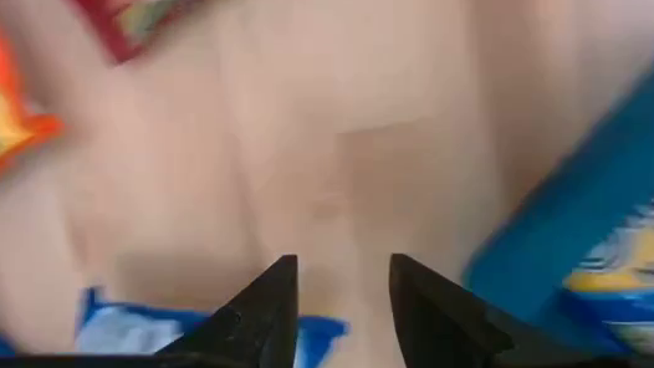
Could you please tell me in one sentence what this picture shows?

It shows a blurry close-up of a pale wood-look surface with several colourful packets around the edges and two dark gripper fingers at the bottom.

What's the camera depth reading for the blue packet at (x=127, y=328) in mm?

~167 millimetres.

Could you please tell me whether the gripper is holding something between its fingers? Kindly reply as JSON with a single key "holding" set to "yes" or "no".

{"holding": "no"}

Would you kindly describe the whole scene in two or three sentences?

A gripper with two black fingers is held over a light, wood-like surface, and the middle of the surface is mostly clear. Around the edges are partly visible packets in red, orange and blue, along with a teal-blue item on the right. The image is rather blurry.

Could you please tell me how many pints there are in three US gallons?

24 pints

